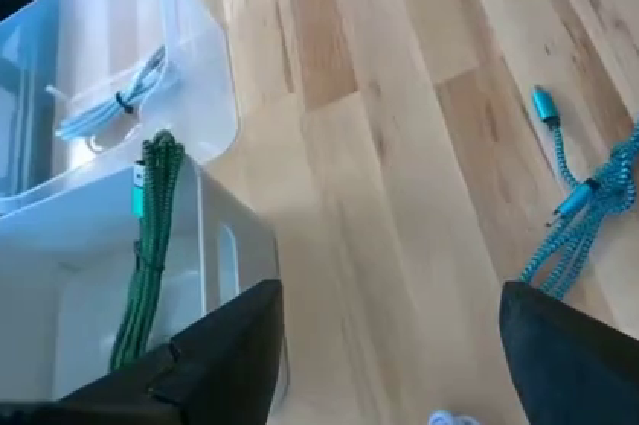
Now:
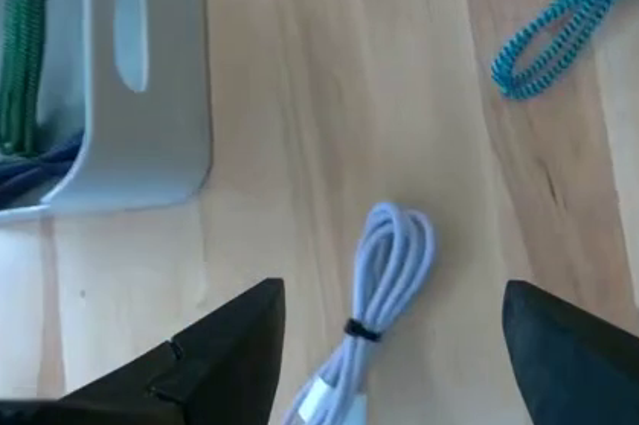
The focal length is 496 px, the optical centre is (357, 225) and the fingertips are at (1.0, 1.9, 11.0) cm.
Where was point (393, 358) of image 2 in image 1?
out of view
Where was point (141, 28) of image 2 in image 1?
[235, 278]
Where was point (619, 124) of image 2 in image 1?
[627, 321]
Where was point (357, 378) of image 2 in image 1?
out of view
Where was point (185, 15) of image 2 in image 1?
[263, 265]
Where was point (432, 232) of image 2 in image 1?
out of view
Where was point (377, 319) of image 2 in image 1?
out of view
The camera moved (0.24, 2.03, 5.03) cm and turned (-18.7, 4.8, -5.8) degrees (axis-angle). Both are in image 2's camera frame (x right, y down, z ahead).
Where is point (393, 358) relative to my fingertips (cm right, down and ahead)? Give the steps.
Match in image 1: out of view, so can't triangulate
Depth by eye ≈ 20.5 cm
Right of the camera = (x − centre x) × depth / focal length = (393 − 357) × 20.5 / 496 = 1.5 cm
Down from the camera = (y − centre y) × depth / focal length = (358 − 225) × 20.5 / 496 = 5.5 cm
From the fingertips = (right, down, depth) − fingertips = (1.5, 5.5, 20.5) − (1.0, 1.9, 11.0) = (0.5, 3.6, 9.5) cm
Between the fingers? no
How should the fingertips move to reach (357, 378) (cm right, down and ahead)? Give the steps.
Match in image 1: out of view, so can't triangulate
Depth by eye ≈ 19.4 cm
Right of the camera = (x − centre x) × depth / focal length = (357 − 357) × 19.4 / 496 = 0.0 cm
Down from the camera = (y − centre y) × depth / focal length = (378 − 225) × 19.4 / 496 = 6.0 cm
From the fingertips = (right, down, depth) − fingertips = (0.0, 6.0, 19.4) − (1.0, 1.9, 11.0) = (-1.0, 4.1, 8.4) cm
Between the fingers? no
